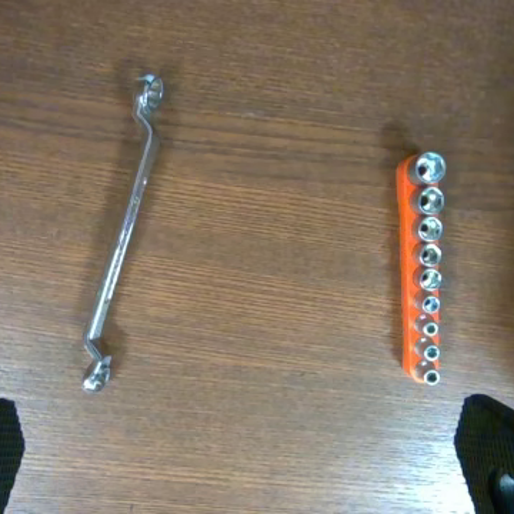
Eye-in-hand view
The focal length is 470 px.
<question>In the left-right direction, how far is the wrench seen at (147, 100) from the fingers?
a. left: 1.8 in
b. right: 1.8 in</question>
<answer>a</answer>
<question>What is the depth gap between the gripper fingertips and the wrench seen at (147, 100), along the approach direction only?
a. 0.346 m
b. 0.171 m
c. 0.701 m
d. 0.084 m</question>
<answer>b</answer>
